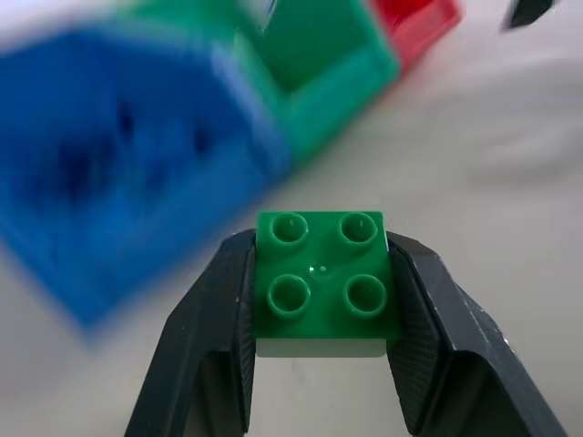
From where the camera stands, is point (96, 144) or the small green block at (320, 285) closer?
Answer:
The small green block at (320, 285)
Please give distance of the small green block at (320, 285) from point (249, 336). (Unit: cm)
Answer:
1.9 cm
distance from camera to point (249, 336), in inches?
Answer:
2.7 in
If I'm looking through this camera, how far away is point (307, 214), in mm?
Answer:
89 mm
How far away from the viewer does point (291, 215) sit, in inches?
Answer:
3.4 in
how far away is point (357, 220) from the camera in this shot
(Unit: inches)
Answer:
3.4 in
